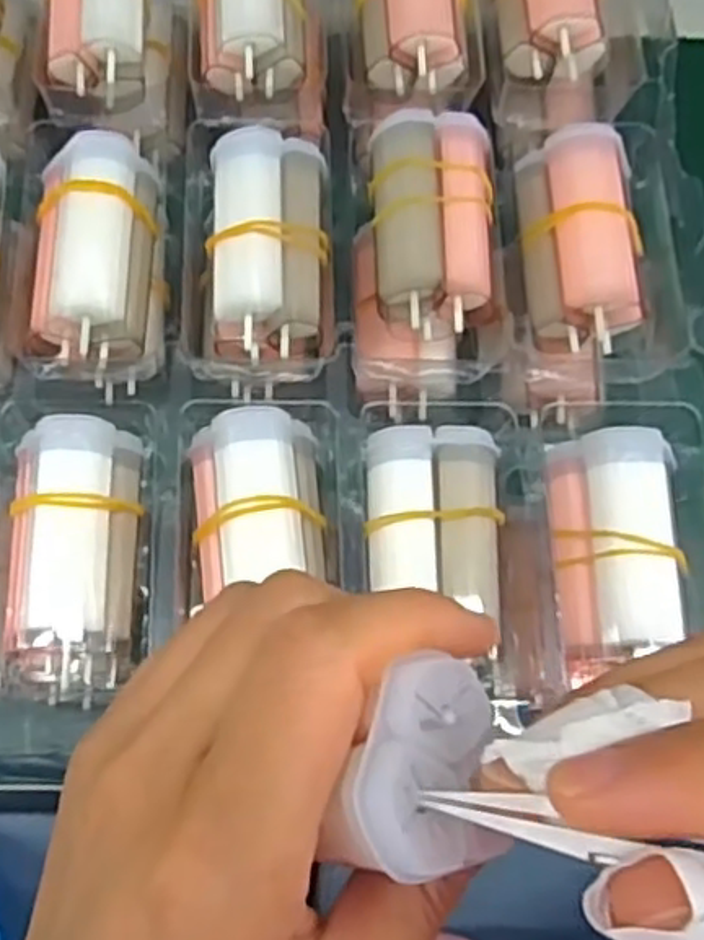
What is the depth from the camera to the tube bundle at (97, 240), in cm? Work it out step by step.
Opposite edges: (106, 130), (100, 378)
Real size across the view ≈ 7.7 cm
Size in pixels = √((106 − 100)² + (378 − 130)²) = 248 px
Focal length ≈ 920 px
Depth = focal length × real size ÷ size in pixels = 920 × 7.7 ÷ 248 = 28.6 cm
